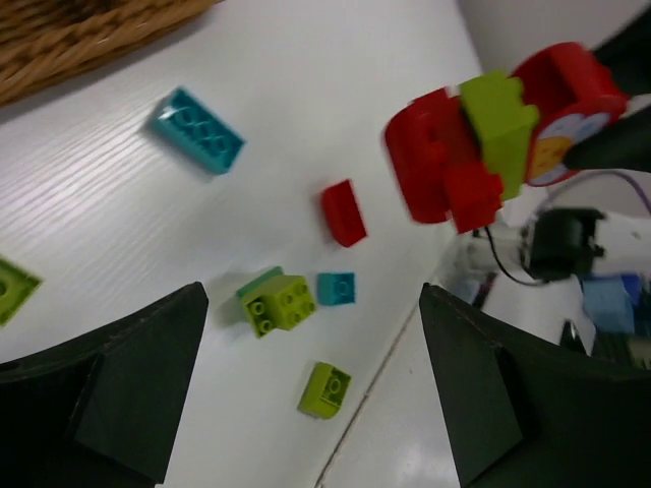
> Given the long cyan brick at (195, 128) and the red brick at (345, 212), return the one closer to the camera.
The long cyan brick.
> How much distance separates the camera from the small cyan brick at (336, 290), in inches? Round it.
About 15 inches.
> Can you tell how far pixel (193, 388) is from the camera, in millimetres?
About 306 millimetres.
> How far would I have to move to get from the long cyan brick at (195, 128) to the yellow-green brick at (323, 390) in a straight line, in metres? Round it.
About 0.26 metres.
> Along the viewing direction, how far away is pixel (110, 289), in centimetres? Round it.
About 27 centimetres.
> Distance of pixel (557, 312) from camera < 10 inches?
No.
